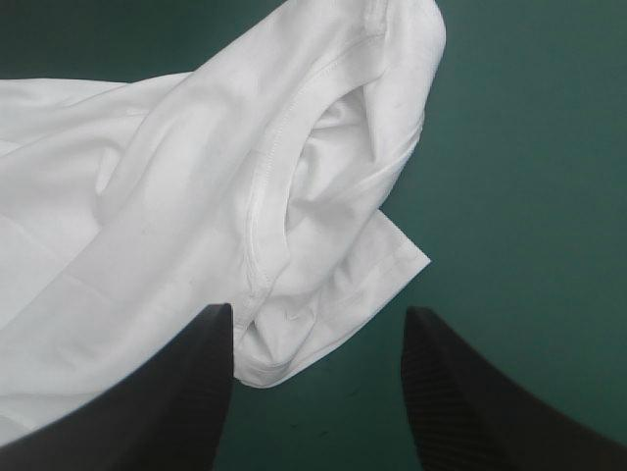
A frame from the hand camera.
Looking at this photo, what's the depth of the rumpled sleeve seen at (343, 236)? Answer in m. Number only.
0.296
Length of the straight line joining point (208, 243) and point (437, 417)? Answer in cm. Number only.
23.9
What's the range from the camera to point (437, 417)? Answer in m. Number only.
0.094
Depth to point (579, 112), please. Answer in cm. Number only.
29.7
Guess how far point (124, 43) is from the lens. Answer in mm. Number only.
328
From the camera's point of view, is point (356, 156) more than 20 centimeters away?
Yes.
